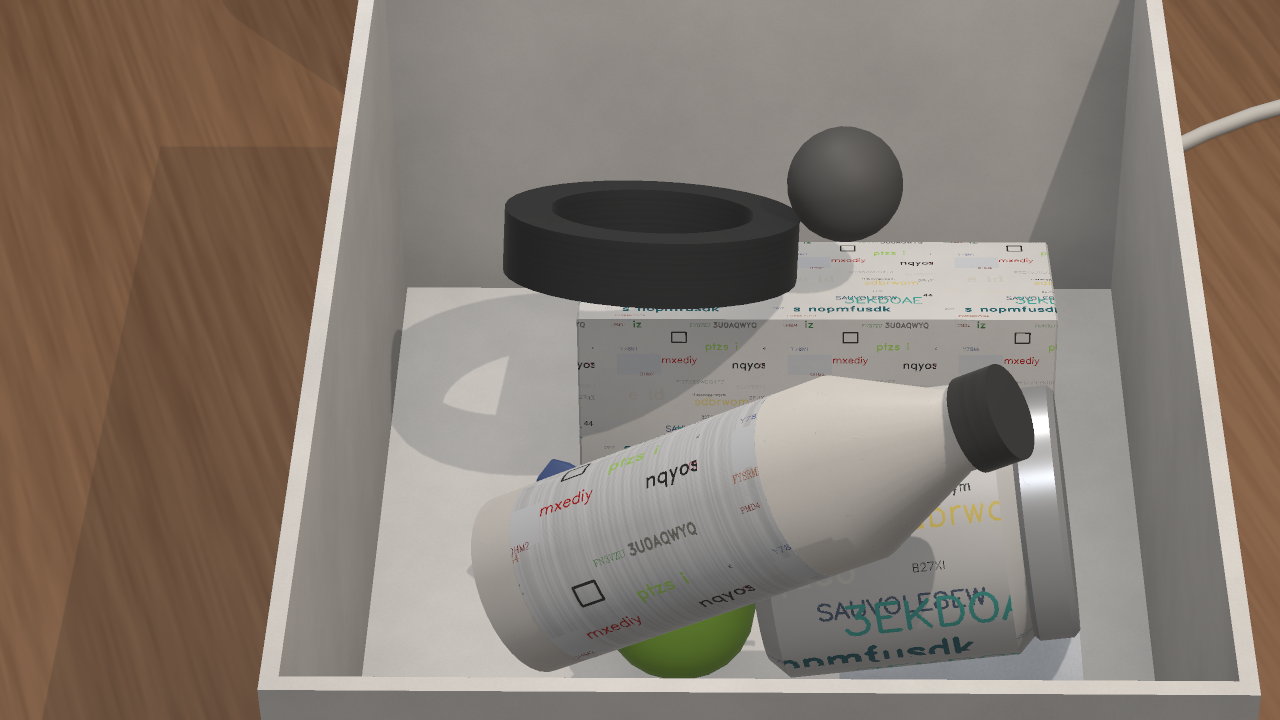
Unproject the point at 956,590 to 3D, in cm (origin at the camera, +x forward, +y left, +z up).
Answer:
(116.2, -10.0, -7.3)

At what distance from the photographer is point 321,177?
157.4 cm

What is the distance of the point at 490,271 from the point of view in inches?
59.23

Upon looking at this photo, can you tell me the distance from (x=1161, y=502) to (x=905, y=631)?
0.176 meters

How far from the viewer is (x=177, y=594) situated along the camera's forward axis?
1.380 metres

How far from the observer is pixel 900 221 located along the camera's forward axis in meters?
1.482

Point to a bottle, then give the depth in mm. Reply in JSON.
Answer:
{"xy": [733, 509], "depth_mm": 1105}

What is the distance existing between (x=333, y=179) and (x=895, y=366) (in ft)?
0.756

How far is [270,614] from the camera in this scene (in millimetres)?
1128

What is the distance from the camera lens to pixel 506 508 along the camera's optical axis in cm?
115.6

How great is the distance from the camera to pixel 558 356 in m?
1.476

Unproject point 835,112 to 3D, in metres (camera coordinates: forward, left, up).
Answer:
(1.447, -0.077, 0.098)

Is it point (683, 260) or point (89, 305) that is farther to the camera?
point (89, 305)

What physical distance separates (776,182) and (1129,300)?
0.150 metres

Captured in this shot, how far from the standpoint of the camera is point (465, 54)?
1.434m

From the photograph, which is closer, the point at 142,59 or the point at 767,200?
the point at 767,200

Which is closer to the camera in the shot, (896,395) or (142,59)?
(896,395)

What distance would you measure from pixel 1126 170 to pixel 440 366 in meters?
0.283
